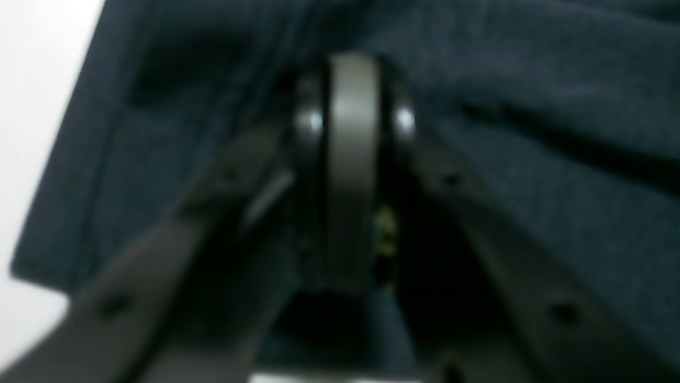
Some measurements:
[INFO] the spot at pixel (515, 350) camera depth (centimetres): 6.3
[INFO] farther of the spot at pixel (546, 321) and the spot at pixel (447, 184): spot at pixel (447, 184)
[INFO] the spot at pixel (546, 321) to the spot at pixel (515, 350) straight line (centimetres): 0.5
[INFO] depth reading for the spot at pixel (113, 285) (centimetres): 6.7
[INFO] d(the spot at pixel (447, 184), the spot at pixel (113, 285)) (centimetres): 4.9
